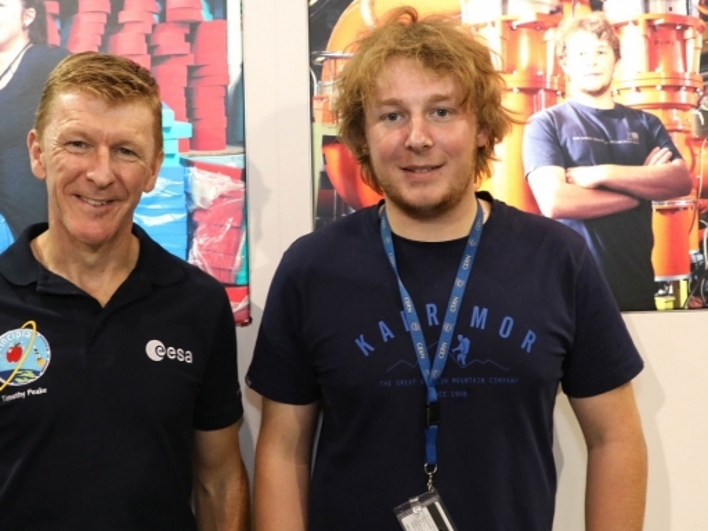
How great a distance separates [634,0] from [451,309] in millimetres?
948

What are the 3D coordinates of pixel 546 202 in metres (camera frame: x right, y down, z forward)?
(0.45, -0.15, 1.91)

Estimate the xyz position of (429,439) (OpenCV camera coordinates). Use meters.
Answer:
(0.14, 0.32, 1.48)

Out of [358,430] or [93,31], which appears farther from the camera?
[93,31]

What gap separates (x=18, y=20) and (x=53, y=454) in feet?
3.33

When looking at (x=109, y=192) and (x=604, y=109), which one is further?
(x=604, y=109)

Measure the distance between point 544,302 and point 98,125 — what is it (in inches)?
35.1

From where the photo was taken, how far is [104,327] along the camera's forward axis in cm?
151

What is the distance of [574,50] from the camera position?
190 cm

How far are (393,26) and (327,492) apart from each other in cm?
92

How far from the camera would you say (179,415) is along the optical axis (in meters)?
1.55

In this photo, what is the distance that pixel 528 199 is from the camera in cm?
191

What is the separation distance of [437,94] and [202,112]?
0.63 m

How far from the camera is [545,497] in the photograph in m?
1.56

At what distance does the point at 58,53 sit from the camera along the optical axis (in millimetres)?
1830

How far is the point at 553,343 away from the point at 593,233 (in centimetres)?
49

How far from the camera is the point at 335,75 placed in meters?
1.87

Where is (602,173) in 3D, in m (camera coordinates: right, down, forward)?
(0.58, -0.22, 1.92)

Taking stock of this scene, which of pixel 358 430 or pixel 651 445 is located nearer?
pixel 358 430

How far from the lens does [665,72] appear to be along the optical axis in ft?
6.31

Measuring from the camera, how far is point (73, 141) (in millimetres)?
1460
